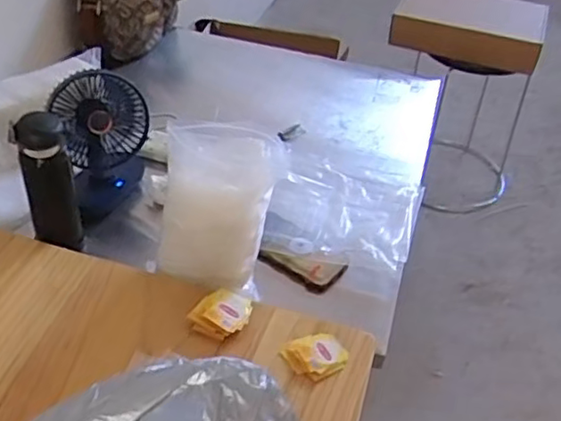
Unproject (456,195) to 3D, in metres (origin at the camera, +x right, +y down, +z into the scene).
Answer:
(0.535, -0.045, 1.896)

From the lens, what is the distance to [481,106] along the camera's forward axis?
2.121 m

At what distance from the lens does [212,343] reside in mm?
762

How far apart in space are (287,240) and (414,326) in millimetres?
647

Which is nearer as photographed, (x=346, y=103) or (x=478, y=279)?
(x=346, y=103)

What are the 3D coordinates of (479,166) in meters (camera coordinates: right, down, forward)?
(0.641, -0.142, 2.003)

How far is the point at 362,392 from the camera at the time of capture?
2.456 ft

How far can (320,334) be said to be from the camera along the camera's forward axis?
778mm

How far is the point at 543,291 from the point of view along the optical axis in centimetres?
158.2

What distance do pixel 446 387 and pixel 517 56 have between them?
0.871 m

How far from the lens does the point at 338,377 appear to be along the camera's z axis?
2.425ft

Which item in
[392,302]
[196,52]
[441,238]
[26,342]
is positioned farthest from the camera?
[441,238]

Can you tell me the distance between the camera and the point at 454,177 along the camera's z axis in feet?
6.475

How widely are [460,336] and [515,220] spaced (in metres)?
0.488

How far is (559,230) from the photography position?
176.9 centimetres

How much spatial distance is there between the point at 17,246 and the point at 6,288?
0.073 meters

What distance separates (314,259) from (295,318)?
0.150 meters

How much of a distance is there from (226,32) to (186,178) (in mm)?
1118

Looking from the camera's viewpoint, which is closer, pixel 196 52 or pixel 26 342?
pixel 26 342

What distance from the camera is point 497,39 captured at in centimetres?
160.5

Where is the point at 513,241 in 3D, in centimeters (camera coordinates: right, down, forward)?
(64.6, 8.5, 172.8)

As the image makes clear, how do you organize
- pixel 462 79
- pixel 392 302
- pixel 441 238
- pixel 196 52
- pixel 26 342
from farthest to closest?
1. pixel 462 79
2. pixel 441 238
3. pixel 196 52
4. pixel 392 302
5. pixel 26 342

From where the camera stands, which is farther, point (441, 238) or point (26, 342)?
point (441, 238)
